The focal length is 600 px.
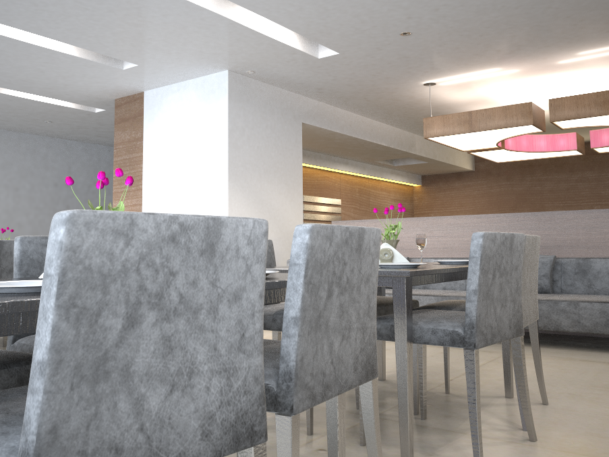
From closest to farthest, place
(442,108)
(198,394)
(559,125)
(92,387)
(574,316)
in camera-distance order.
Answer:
(92,387)
(198,394)
(574,316)
(559,125)
(442,108)

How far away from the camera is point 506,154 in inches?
305

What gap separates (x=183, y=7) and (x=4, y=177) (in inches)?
219

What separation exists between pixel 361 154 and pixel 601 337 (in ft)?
16.6

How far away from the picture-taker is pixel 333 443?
5.50 feet

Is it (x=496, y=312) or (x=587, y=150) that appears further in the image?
(x=587, y=150)

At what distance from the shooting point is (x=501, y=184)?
439 inches

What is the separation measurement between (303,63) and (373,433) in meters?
4.64

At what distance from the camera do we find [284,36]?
511 centimetres

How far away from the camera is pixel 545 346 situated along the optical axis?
14.4 ft

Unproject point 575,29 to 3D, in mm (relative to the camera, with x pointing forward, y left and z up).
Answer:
(4896, -2247, 1648)

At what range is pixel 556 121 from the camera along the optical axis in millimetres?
5734

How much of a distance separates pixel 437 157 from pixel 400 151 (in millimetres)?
1236

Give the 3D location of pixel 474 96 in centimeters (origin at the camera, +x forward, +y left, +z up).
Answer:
(707, -203, 157)

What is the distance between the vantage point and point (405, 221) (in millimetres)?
5820

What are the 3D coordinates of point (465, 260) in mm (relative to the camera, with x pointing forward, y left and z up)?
(2723, -726, -144)

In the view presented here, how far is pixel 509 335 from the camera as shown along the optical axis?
2166 mm

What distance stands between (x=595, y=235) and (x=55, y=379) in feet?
16.0

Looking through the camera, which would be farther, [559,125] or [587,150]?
[587,150]

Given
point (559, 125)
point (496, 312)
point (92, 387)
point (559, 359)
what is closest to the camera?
point (92, 387)

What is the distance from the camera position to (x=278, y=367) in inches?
51.3

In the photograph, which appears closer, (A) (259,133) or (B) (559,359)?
(B) (559,359)

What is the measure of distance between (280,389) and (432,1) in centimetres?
377
